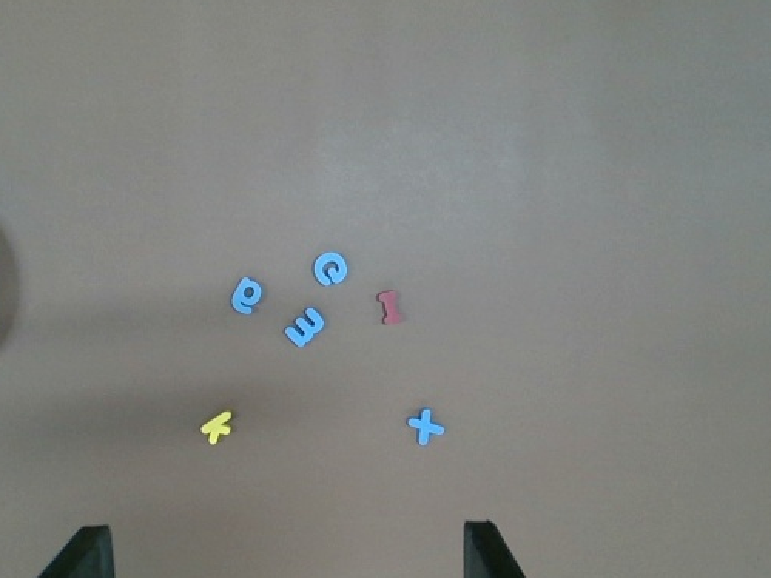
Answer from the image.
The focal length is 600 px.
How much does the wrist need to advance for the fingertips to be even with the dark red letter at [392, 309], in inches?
16.7 in.
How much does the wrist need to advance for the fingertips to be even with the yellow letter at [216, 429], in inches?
16.4 in.
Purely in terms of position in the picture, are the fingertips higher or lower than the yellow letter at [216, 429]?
Lower.
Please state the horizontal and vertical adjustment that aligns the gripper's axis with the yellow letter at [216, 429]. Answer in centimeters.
9.6 cm left / 10.1 cm down.
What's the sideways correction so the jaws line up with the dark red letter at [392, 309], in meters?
0.077 m right.
